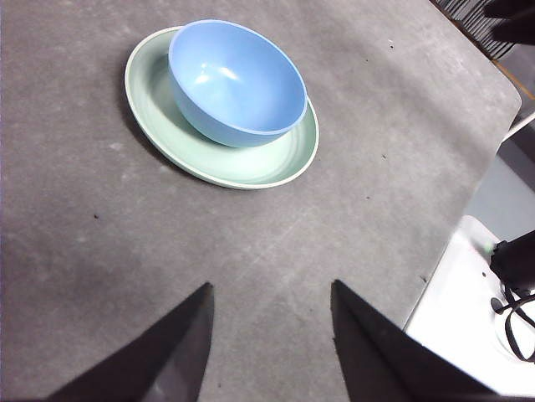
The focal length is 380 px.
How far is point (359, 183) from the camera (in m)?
0.45
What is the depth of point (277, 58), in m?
0.40
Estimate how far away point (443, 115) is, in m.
0.61
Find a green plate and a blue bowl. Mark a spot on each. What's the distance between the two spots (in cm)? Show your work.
Green plate: pixel (270, 165), depth ≈ 39.1 cm
Blue bowl: pixel (240, 91), depth ≈ 41.5 cm
Difference in the image plane ≈ 8.9 cm
Depth difference = 41.5 - 39.1 = 2.4 cm
Straight-line distance = sqrt(difference in the image plane^2 + depth difference^2) = sqrt(8.9^2 + 2.4^2) = 9.2 cm
